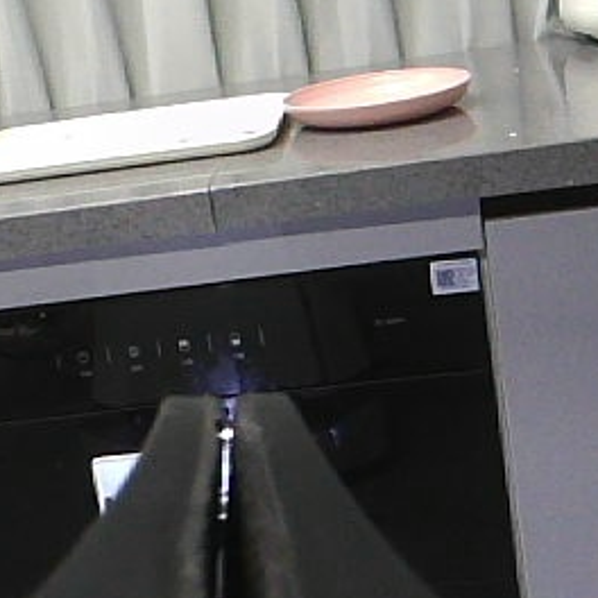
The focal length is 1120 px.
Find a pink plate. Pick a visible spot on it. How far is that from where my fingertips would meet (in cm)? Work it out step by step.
Where the fingertips would meet: pixel (227, 477), depth ≈ 12.0 cm
Pink plate: pixel (397, 107), depth ≈ 106.4 cm
Forward = object depth − fingertip depth = 106.4 − 12.0 = 94.4 cm
Right of the fingertips ≈ 16.2 cm
Down from the fingertips ≈ -11.6 cm
Straight-line distance = √(forward² + right² + down²) = √(94.4² + 16.2² + (-11.6)²) = 96.5 cm
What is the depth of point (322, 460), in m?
0.101
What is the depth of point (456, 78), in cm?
115.4
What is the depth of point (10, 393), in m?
1.032
